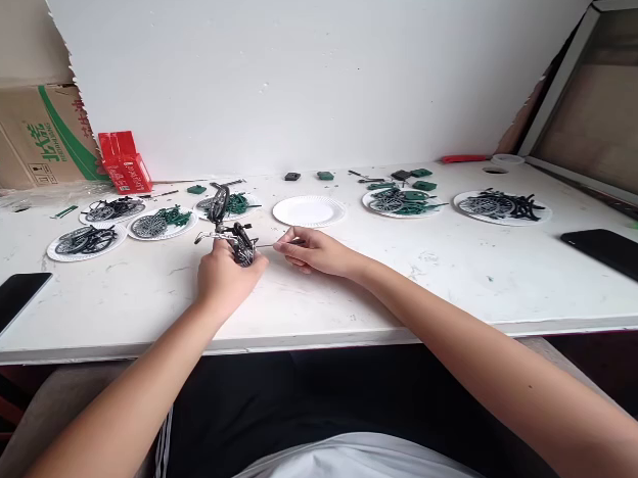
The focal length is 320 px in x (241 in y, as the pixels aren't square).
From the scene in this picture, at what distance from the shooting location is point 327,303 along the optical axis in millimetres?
479

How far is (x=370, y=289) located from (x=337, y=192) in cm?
38.1

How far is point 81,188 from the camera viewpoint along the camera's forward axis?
0.698 metres

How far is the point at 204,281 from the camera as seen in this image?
16.93 inches

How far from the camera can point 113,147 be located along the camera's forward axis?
669 mm

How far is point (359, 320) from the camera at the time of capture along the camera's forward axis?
0.461 metres

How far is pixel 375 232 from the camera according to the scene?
636 millimetres

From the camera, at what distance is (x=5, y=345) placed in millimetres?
385

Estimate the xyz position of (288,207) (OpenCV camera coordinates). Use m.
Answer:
(-0.069, -0.091, 0.694)

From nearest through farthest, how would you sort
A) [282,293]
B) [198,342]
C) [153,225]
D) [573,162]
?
[198,342] < [282,293] < [153,225] < [573,162]

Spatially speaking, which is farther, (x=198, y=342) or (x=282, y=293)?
(x=282, y=293)

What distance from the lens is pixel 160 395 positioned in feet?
1.130

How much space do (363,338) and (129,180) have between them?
0.693 meters

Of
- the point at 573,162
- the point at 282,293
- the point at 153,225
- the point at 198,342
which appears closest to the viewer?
the point at 198,342

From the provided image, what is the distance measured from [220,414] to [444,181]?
0.749m

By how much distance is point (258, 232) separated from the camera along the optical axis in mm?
602

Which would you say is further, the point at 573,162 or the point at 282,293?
the point at 573,162

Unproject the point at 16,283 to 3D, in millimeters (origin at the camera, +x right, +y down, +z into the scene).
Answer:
(-521, 109, 479)

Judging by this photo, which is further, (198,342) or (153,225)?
(153,225)

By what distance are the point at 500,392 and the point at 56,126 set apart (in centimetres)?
100.2

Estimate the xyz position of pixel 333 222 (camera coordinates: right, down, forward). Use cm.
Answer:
(2.3, -4.6, 65.4)

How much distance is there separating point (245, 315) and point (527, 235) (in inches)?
19.97

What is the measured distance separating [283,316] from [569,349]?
30.99 inches
